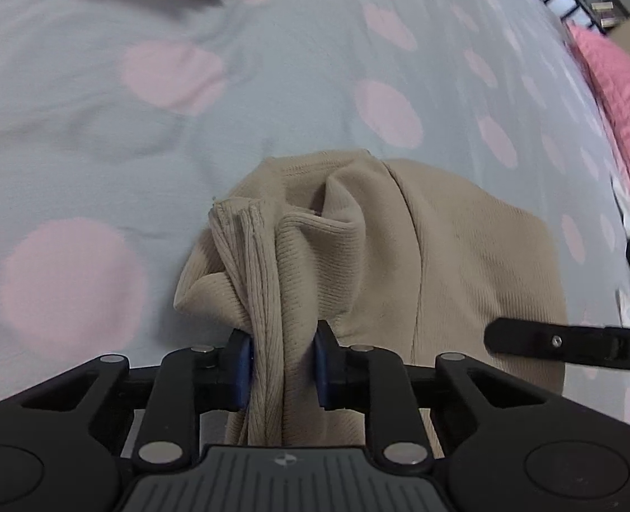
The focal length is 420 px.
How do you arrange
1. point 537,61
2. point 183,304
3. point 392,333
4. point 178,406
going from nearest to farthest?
point 178,406 < point 183,304 < point 392,333 < point 537,61

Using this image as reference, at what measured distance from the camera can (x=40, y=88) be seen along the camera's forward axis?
0.185m

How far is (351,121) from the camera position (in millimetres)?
305

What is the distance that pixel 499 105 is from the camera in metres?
0.490

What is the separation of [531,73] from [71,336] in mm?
811

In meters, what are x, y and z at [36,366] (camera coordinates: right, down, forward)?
(-0.122, 0.051, 0.149)

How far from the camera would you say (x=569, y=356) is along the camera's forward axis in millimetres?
203

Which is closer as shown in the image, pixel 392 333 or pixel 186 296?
pixel 186 296

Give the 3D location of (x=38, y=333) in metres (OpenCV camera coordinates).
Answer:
(-0.122, 0.037, 0.154)

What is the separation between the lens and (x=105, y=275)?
17.9 centimetres

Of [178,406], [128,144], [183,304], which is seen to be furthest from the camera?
[128,144]

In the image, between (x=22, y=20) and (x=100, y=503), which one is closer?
(x=100, y=503)

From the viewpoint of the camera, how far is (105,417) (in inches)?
2.84

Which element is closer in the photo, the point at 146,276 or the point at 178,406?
the point at 178,406

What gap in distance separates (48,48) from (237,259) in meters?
0.195

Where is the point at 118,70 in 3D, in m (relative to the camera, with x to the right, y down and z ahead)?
(-0.119, -0.112, 0.215)

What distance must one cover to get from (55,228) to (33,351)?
6.0 cm

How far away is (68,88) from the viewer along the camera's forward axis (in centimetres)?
19.4

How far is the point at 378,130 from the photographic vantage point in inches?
12.55

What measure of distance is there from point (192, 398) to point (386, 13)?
18.60 inches

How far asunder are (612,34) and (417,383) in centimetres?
205.0

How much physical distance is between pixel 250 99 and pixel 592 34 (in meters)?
1.313

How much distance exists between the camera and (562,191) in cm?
51.0
